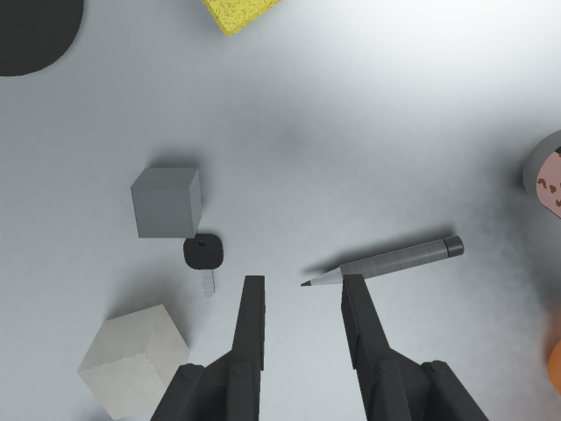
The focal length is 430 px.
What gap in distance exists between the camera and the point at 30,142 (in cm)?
24.0

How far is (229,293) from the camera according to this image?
28.7 cm

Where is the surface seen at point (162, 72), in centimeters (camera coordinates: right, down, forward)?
(-6.1, -7.2, 22.4)

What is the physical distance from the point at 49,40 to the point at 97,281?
0.482 ft

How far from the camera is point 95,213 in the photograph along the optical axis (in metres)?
0.260

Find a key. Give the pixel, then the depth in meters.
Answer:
(204, 258), 0.270 meters

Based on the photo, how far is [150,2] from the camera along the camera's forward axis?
210mm

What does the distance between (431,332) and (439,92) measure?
0.548 feet

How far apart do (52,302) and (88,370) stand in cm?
6.1

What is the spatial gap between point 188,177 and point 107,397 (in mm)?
148

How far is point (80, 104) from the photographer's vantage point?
231mm

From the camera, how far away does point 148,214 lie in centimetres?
22.7

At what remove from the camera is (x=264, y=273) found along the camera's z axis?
0.919 feet

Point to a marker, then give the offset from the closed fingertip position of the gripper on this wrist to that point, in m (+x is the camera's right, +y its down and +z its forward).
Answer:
(394, 260), offset (0.060, -0.003, 0.087)

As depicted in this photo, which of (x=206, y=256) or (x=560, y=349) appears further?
(x=560, y=349)

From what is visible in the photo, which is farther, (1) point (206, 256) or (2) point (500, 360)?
(2) point (500, 360)

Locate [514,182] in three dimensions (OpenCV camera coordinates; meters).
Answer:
(0.137, -0.016, 0.253)

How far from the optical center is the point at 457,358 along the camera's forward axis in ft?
1.030

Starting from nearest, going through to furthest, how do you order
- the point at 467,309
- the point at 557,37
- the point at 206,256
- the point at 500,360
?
the point at 557,37
the point at 206,256
the point at 467,309
the point at 500,360

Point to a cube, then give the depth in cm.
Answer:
[167, 203], 22.4 cm
